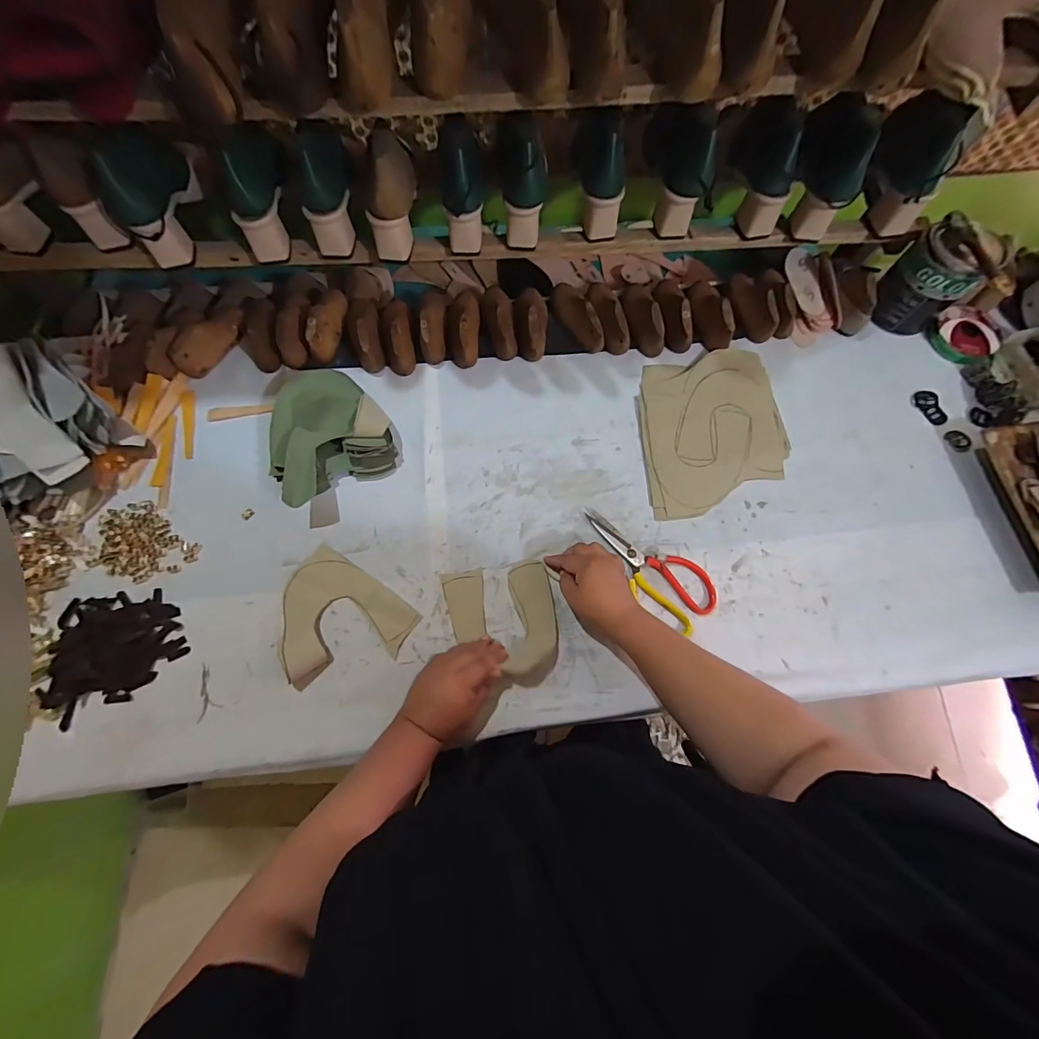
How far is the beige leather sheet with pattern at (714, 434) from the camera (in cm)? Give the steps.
Opposite edges: (663, 365), (696, 517)
Physical size ≈ 24.1 cm
Size in the image = √((696 - 663)² + (517 - 365)²) = 156 px
Focal length ≈ 440 px
Depth = focal length × physical size / size in the image = 440 × 24.1 / 156 = 68.0 cm
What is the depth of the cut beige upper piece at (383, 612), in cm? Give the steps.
Opposite edges: (373, 577), (294, 688)
Physical size ≈ 18.0 cm
Size in the image = √((373 - 294)² + (688 - 577)²) = 136 px
Depth = focal length × physical size / size in the image = 440 × 18.0 / 136 = 58.2 cm
